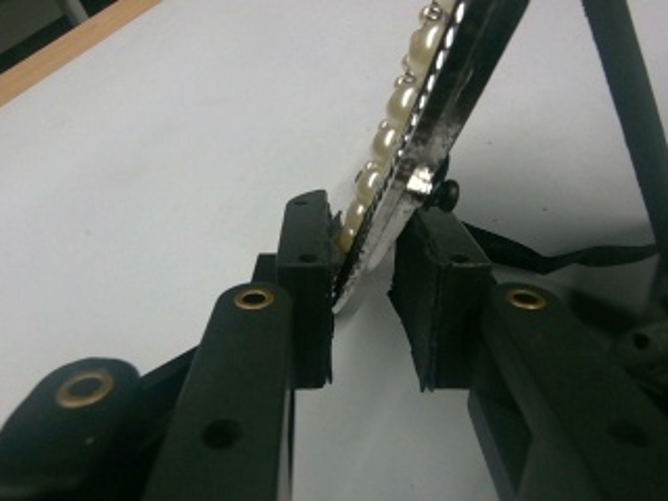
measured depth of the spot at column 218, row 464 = 0.05 meters.
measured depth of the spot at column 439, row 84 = 0.07 meters.
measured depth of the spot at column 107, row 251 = 0.19 meters.
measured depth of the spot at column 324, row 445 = 0.13 meters.
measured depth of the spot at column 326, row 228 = 0.10 meters.
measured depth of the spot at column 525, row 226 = 0.17 meters.
